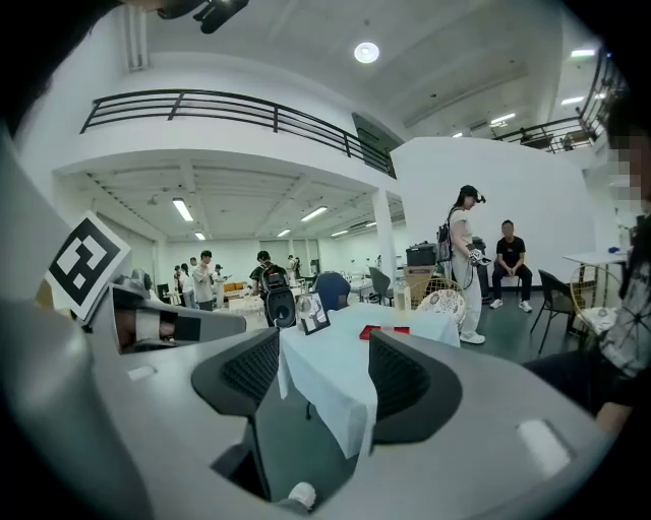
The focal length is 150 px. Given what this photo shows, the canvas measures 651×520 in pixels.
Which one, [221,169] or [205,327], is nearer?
[205,327]

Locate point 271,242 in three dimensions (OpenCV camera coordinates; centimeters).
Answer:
(-215.6, -57.6, 595.2)

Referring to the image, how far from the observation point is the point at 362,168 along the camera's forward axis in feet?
8.626

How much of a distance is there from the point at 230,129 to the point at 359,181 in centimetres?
212.3

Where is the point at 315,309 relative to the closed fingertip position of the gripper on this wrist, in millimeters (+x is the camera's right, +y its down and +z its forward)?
(-39, 215, 648)

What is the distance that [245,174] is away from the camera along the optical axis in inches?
88.37

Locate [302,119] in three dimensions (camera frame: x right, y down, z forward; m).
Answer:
(-0.391, -2.408, 2.150)

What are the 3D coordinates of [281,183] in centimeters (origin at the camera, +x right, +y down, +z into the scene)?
(-84.1, -141.3, 274.0)

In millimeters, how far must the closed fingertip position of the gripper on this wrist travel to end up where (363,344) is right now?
536

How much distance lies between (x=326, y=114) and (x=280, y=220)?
10.923ft

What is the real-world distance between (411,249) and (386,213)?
2.820ft

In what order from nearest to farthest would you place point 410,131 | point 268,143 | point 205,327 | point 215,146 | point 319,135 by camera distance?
point 205,327 < point 215,146 < point 268,143 < point 319,135 < point 410,131

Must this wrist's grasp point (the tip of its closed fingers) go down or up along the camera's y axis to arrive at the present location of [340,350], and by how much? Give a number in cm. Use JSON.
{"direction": "down", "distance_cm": 29.8}

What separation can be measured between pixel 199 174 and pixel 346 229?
4.744 m

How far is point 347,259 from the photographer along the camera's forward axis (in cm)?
599.8

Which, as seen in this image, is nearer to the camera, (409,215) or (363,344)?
(363,344)

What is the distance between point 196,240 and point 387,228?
636.1cm

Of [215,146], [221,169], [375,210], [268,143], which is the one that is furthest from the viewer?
[375,210]

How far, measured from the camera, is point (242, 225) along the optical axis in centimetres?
476.3

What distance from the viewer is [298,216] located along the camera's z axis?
15.758 feet

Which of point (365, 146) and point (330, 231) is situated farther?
point (330, 231)

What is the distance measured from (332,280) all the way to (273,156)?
1.691 meters

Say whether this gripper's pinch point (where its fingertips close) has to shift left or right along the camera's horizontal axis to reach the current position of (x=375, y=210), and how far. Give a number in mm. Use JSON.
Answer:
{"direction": "right", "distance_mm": 1051}

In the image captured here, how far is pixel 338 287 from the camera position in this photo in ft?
5.382

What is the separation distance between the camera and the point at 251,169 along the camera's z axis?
7.069 feet

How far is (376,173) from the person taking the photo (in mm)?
2871

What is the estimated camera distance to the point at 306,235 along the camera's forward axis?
5.813m
